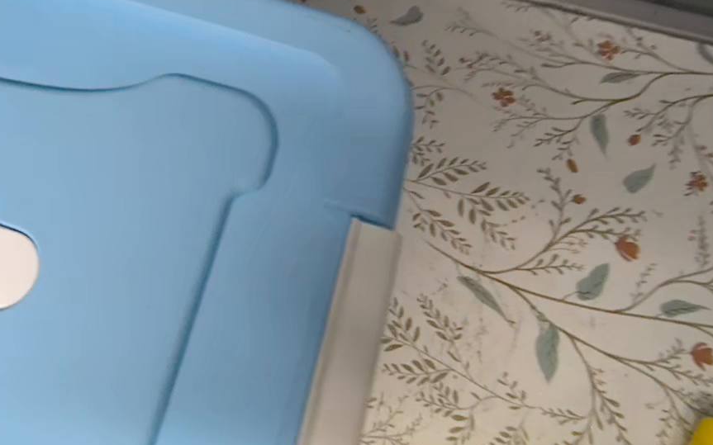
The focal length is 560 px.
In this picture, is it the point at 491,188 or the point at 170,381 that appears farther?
the point at 491,188

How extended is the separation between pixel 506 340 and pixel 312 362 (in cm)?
22.0

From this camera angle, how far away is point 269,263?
18.1 cm

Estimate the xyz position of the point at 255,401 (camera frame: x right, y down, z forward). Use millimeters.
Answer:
(-32, 51, 169)

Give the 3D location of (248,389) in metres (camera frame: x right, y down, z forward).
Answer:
(-0.034, 0.048, 0.170)

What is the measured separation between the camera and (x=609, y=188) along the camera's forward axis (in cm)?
40.6

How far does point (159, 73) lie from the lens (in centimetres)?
19.4

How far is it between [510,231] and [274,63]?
23.6 centimetres

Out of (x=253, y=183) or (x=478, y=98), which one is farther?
(x=478, y=98)

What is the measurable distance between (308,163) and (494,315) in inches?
8.60

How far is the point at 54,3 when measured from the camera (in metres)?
0.196

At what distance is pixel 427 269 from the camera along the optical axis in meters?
0.371

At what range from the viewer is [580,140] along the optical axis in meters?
0.415

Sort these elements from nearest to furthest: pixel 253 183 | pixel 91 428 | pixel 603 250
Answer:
1. pixel 91 428
2. pixel 253 183
3. pixel 603 250

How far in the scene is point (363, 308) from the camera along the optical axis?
0.179 meters

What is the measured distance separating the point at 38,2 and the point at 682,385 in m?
0.403

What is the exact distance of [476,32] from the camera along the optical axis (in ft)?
1.419

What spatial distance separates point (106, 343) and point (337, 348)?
72 mm

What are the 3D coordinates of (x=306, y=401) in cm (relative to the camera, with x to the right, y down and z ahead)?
(-1.6, 5.1, 17.0)

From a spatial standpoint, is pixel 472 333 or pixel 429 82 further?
pixel 429 82

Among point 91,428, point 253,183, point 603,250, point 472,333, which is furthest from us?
point 603,250

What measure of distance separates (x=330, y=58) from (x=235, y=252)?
75 millimetres

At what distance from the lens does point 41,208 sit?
17.4cm
